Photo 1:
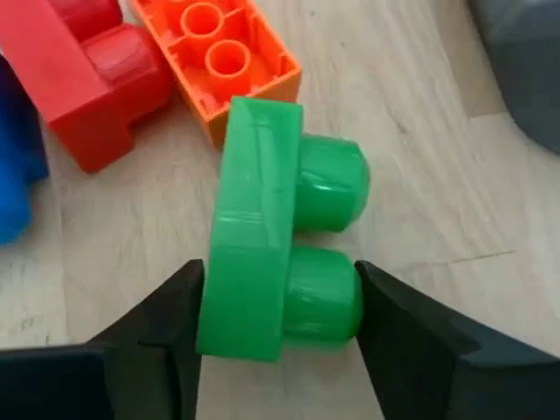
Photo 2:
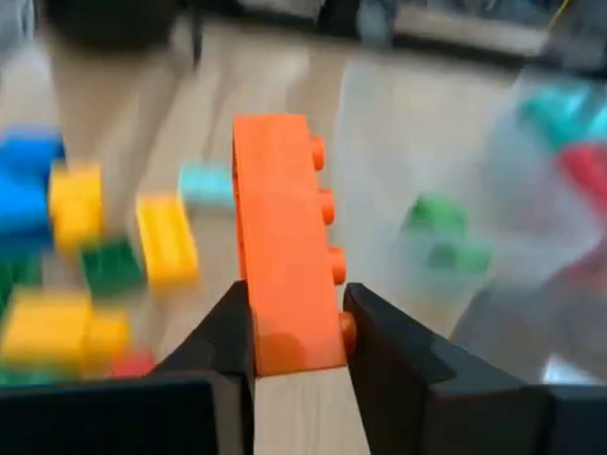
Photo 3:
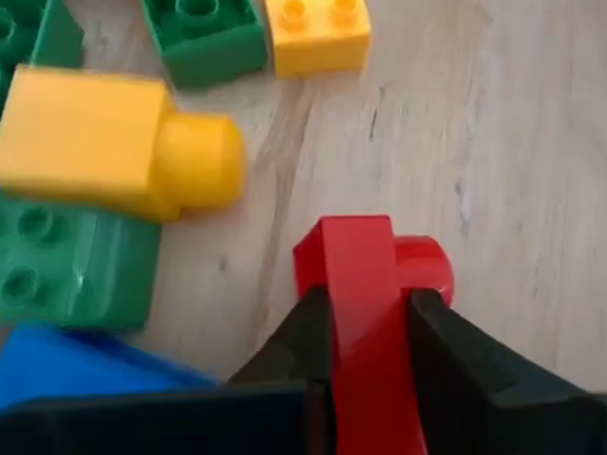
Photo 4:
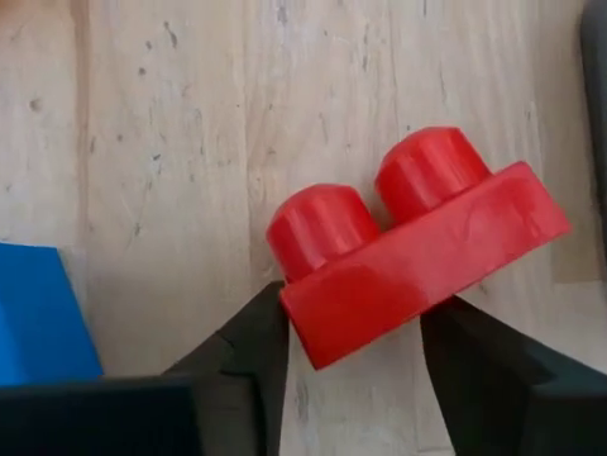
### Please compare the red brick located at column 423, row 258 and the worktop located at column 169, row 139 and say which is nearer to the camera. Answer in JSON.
{"result": "red brick"}

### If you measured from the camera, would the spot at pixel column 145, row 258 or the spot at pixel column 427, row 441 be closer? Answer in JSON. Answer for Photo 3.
{"result": "spot at pixel column 427, row 441"}

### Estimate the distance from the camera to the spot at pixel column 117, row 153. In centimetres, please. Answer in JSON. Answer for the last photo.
{"result_cm": 12.0}

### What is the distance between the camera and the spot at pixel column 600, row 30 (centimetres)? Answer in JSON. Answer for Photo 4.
{"result_cm": 11.8}

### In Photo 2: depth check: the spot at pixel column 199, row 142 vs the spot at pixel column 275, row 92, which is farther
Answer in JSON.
{"result": "spot at pixel column 275, row 92"}

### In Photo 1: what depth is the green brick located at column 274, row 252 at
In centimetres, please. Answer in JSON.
{"result_cm": 8.0}

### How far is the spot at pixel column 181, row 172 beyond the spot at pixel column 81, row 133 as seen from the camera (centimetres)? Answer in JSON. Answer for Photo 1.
{"result_cm": 2.1}

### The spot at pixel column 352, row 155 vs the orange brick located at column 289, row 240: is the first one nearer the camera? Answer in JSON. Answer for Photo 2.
{"result": false}

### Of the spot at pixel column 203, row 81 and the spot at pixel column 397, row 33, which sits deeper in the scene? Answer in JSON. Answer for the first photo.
{"result": "spot at pixel column 397, row 33"}

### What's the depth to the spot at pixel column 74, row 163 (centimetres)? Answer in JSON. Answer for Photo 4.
{"result_cm": 12.0}

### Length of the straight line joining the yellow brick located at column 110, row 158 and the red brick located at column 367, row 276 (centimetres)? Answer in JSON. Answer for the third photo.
{"result_cm": 6.7}

